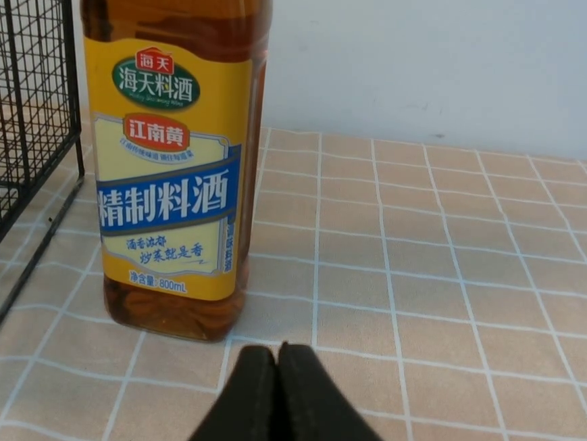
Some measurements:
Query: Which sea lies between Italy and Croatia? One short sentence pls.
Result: The Adriatic Sea lies between Italy and Croatia.
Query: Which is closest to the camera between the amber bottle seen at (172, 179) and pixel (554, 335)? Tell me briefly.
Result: Should be the amber bottle seen at (172, 179).
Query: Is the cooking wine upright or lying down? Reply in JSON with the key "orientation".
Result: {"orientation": "upright"}
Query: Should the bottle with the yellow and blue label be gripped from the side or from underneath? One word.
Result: Side
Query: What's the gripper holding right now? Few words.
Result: Nothing, it's empty
